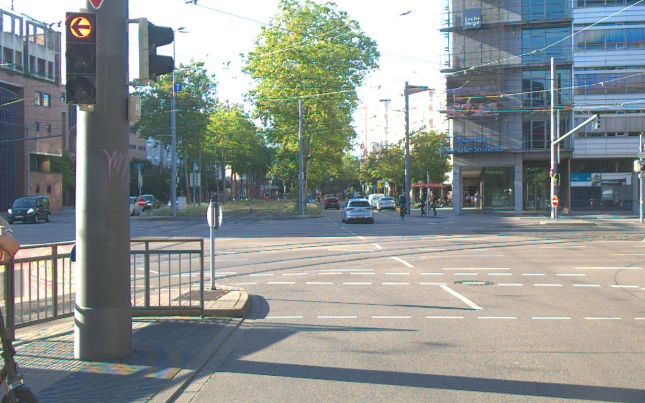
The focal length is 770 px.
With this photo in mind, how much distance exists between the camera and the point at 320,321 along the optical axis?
9721 millimetres

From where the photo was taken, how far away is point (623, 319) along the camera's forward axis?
9756 mm

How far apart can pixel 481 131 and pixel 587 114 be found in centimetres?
839

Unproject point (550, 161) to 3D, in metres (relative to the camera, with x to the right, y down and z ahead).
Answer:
(17.30, -2.91, 57.50)

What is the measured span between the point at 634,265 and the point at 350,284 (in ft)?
24.8

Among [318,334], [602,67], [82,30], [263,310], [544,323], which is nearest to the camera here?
[82,30]

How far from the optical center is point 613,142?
58473 millimetres

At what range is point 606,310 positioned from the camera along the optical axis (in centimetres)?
1054

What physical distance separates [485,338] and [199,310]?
3.78 m

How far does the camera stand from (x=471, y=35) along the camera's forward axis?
6357 cm

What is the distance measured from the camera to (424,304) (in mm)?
11203

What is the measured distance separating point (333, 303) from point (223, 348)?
352 centimetres

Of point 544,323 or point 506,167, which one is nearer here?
point 544,323

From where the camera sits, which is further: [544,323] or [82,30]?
[544,323]

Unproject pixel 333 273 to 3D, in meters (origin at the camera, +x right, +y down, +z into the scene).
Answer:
(0.23, 1.41, 15.88)

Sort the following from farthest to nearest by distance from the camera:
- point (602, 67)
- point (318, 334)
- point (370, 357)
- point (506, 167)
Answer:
point (506, 167), point (602, 67), point (318, 334), point (370, 357)

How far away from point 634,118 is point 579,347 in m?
55.1

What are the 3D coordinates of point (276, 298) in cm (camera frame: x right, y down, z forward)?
(-70, 143, 1207)

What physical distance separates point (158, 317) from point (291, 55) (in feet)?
189

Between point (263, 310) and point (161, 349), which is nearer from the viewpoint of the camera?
point (161, 349)

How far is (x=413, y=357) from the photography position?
750cm

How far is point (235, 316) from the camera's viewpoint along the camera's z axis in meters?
10.1

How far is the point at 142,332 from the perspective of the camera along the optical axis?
9.02 m
